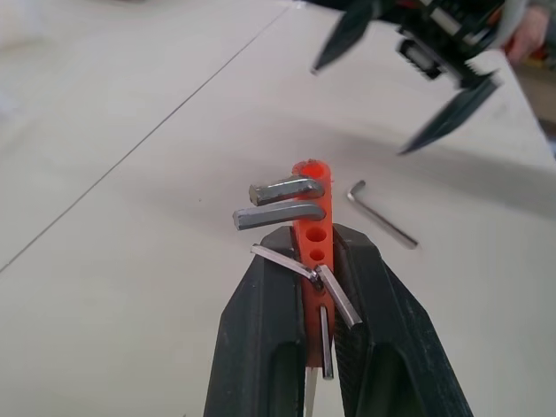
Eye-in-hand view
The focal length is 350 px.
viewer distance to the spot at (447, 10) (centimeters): 20.4
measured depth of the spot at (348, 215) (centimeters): 25.7
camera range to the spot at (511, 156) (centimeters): 35.4
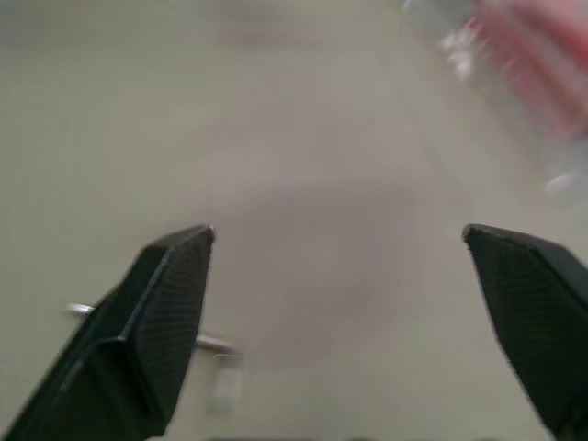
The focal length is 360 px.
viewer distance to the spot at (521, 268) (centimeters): 7.6
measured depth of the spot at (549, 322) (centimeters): 6.8
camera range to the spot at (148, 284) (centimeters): 6.6
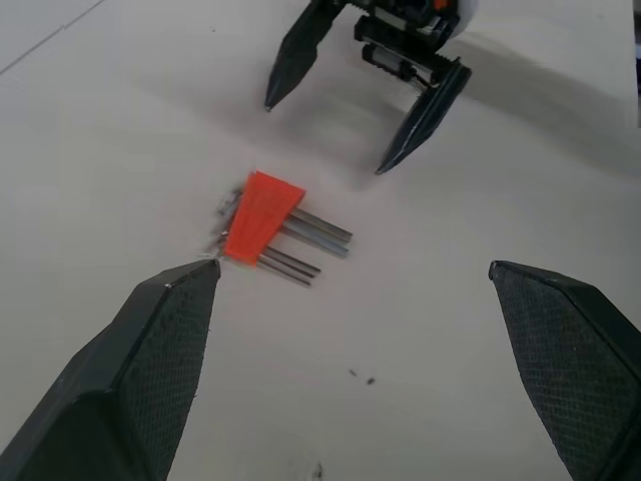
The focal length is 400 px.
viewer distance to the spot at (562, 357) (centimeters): 7.4
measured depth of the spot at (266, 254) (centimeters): 19.2
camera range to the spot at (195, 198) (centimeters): 20.4
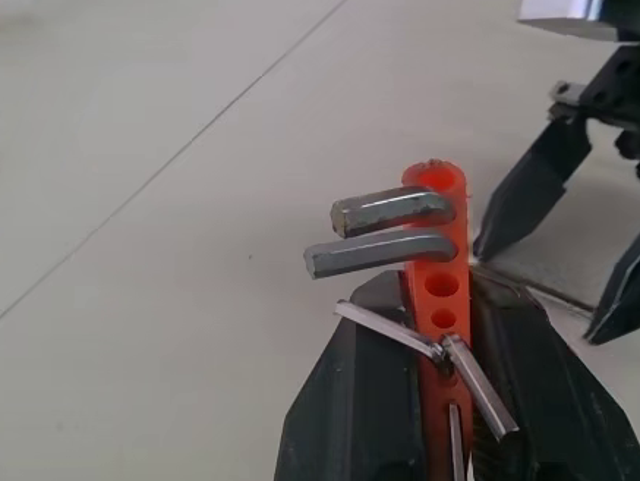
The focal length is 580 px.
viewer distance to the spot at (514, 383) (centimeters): 6.5
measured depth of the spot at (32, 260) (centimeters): 26.2
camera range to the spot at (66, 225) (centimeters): 27.8
